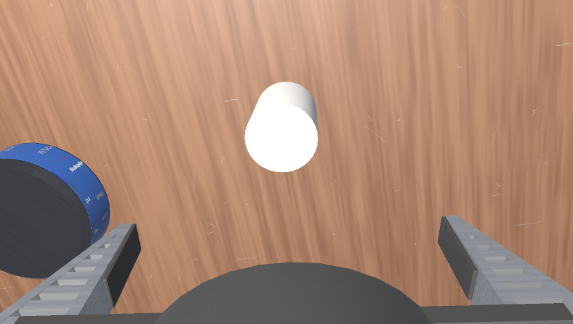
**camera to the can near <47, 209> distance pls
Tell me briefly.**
Around 0.255 meters.

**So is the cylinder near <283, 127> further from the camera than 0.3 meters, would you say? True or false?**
False

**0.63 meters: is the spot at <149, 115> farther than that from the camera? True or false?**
False

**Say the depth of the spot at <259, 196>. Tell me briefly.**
I'd estimate 0.284 meters.

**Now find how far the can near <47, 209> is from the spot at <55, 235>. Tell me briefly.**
Just about 0.018 meters.

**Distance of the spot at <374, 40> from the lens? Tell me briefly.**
Close to 0.241 meters.

